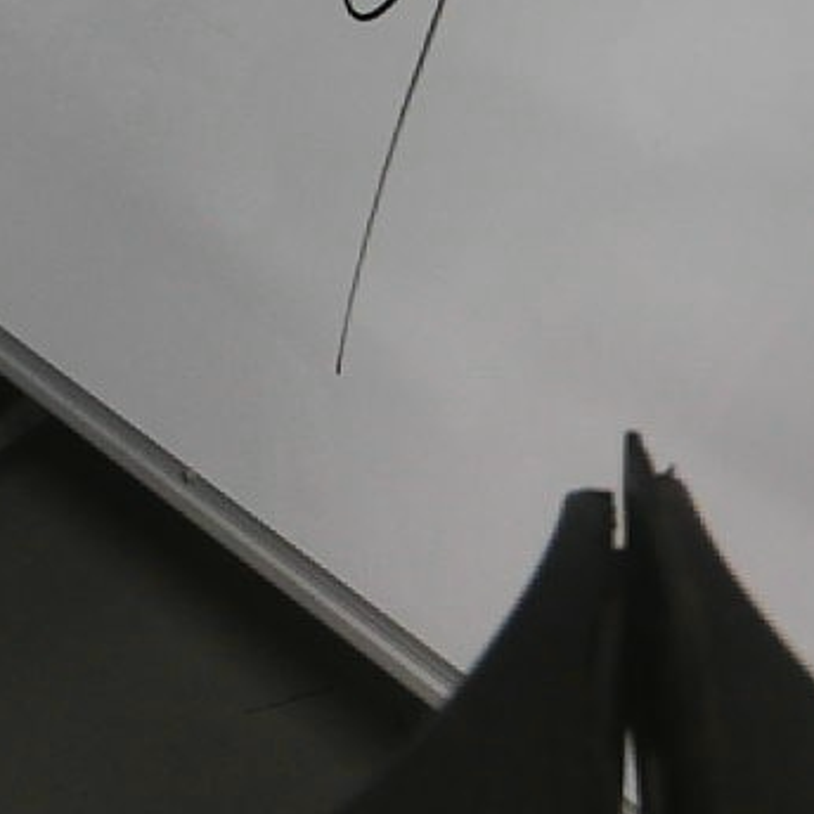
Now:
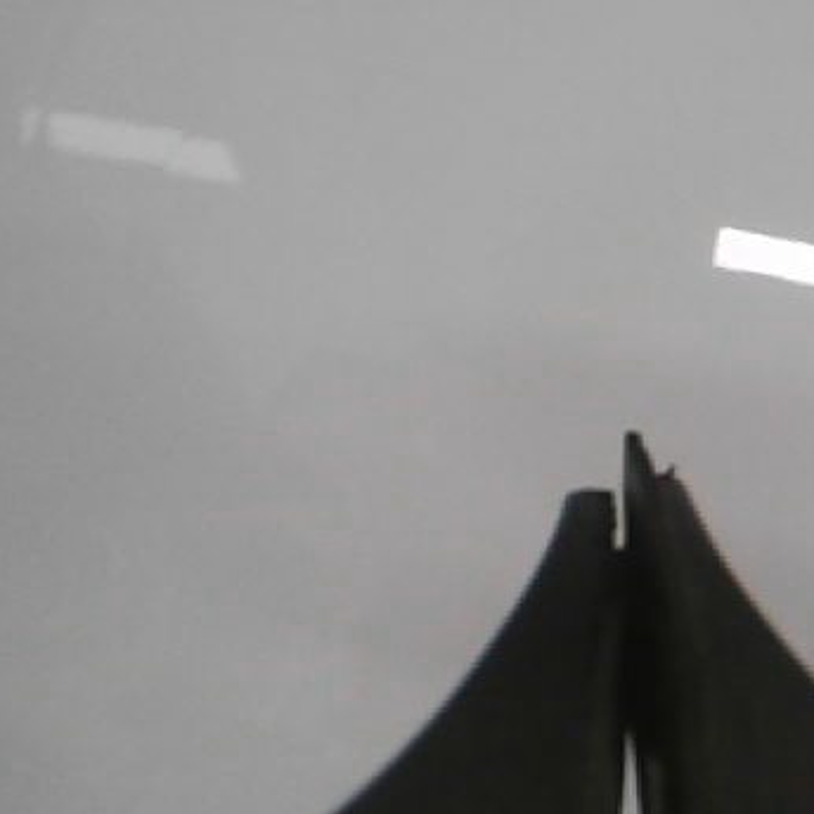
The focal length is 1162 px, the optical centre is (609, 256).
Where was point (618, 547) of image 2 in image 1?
on the gripper
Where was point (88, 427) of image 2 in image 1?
[591, 213]
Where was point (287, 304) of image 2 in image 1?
[800, 143]
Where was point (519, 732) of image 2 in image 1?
on the gripper
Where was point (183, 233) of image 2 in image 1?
[713, 48]
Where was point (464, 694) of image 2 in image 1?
on the gripper
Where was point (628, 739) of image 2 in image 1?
on the gripper
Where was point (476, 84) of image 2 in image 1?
out of view
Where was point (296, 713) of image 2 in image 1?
[728, 524]
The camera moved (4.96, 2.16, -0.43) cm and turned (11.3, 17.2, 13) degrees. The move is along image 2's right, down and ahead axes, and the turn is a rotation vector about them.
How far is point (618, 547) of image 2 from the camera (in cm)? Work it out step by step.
In image 1: it moves with the camera, so can't triangulate
Depth by eye ≈ 10.1 cm
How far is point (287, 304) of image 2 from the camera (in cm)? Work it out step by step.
In image 1: (800, 143)
Lens distortion: small
With the camera's turn undone = (800, 143) rotated by (-11.3, -17.2, -13) degrees = (446, 372)
Shift in x = 446 - 287 = 159 px
Pixels from centre = 446 - 609 = -163 px
Depth = (focal length * move right - pixels from centre * move ahead) / shift = (1162 * 4.96 - (-163) * (-0.43)) / 159 = (5763.52 - 70.09) / 159 = 5693.43 / 159 = 35.8 cm
